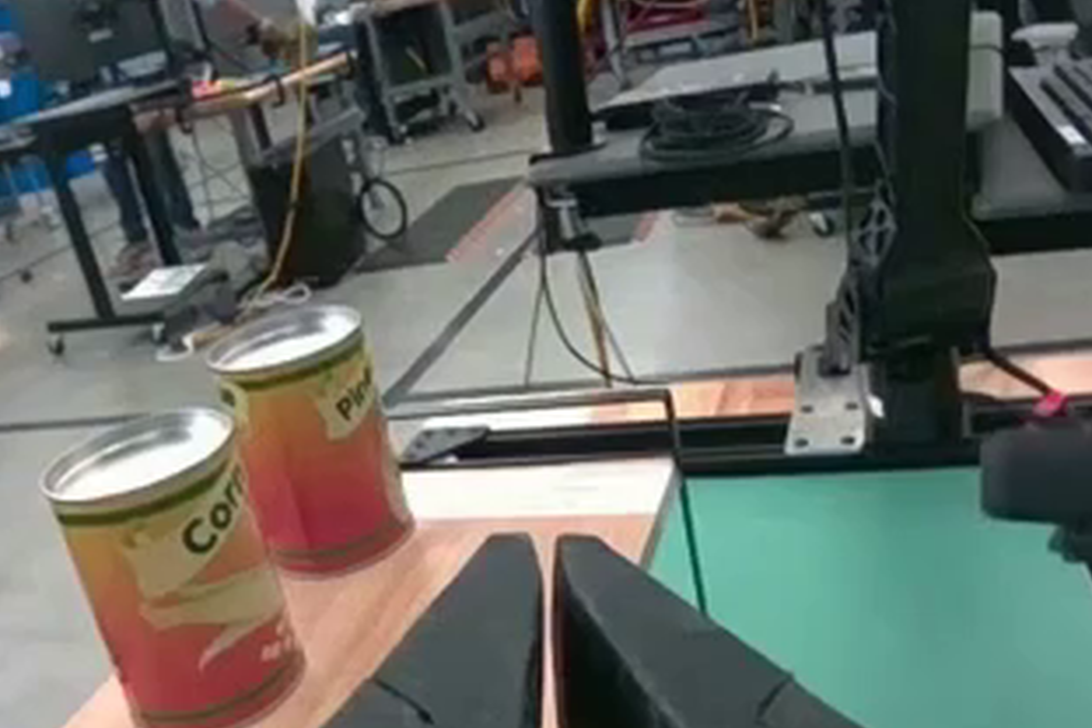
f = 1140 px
the can at 145,491 est. width: 0.06 m.
est. length of the can at 145,491: 0.11 m.
